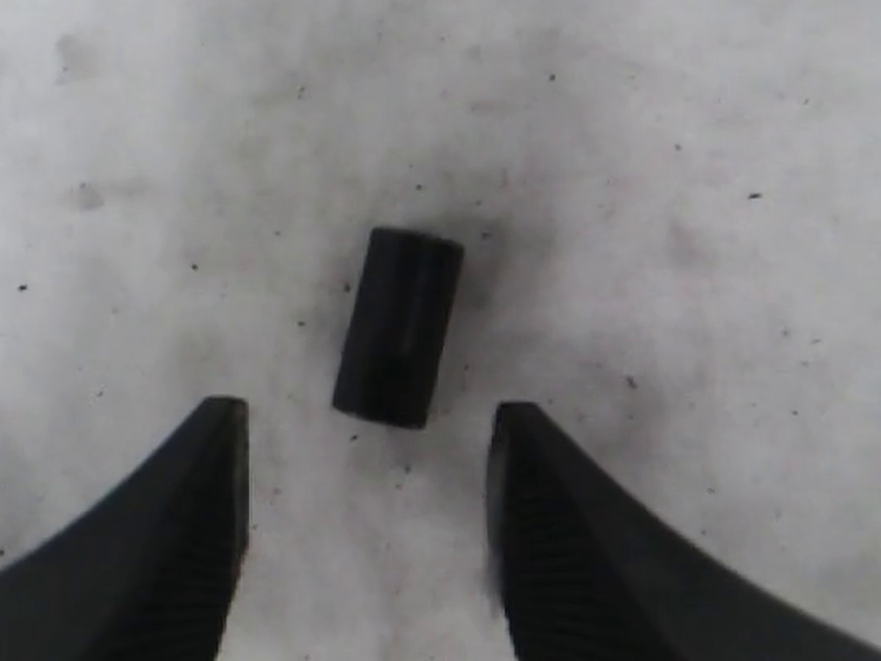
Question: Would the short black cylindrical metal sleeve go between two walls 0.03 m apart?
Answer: yes

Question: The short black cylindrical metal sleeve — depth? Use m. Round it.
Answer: I'd say 0.14 m.

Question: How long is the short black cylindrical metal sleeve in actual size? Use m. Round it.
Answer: 0.03 m or so.

